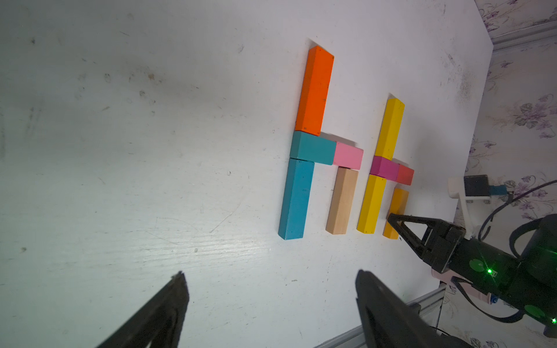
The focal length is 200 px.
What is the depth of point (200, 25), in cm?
16.3
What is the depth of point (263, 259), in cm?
23.2
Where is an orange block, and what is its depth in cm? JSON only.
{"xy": [320, 58], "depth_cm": 21.8}
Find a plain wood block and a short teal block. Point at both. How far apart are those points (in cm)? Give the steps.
Plain wood block: at (347, 175), depth ≈ 27.2 cm
Short teal block: at (314, 149), depth ≈ 23.1 cm
Offset in the image plane ≈ 6.2 cm
Depth offset = 27.2 - 23.1 = 4.1 cm
Straight-line distance = sqrt(offset in the image plane^2 + depth offset^2) = sqrt(6.2^2 + 4.1^2) = 7.4 cm
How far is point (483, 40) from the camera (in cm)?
51.7
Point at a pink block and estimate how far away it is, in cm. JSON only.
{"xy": [349, 155], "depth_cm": 26.6}
